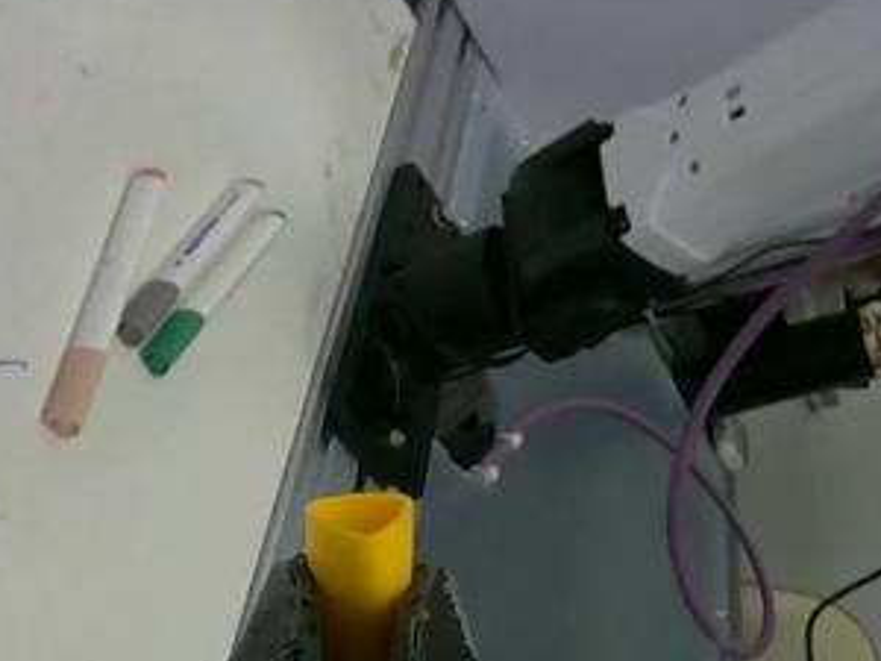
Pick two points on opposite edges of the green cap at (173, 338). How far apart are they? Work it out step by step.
Physical size ≈ 2.9 cm
Endpoints: (146, 366), (198, 314)
Apparent size = √((198 - 146)² + (366 - 314)²) = 74 px
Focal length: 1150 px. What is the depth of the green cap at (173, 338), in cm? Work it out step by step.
Distance from the camera = focal length × physical size / apparent size = 1150 × 2.9 / 74 = 45.1 cm
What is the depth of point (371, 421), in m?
0.53
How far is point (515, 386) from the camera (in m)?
0.71
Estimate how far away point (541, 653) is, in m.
0.65
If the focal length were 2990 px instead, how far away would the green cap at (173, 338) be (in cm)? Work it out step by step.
Distance from the camera = focal length × physical size / apparent size = 2990 × 2.9 / 74 = 117.2 cm
